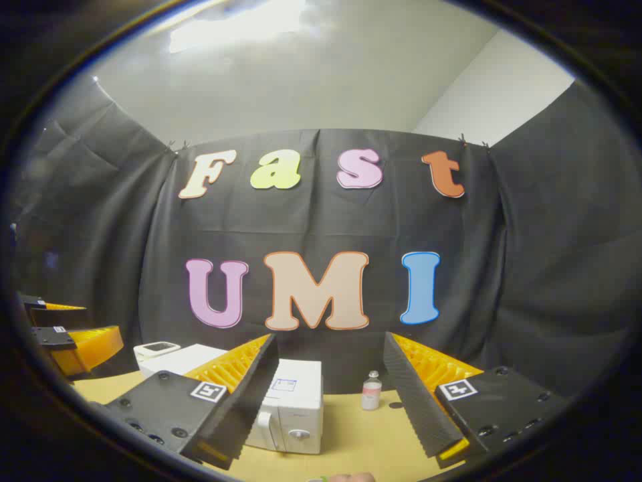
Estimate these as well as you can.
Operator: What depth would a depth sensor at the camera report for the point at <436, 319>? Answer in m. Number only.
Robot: 0.66
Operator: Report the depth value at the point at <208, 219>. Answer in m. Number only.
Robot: 0.82
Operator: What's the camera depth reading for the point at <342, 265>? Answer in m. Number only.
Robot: 0.74
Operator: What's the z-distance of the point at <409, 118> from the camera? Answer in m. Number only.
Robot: 1.68
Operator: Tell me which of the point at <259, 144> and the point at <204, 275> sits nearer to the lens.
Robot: point at <204, 275>
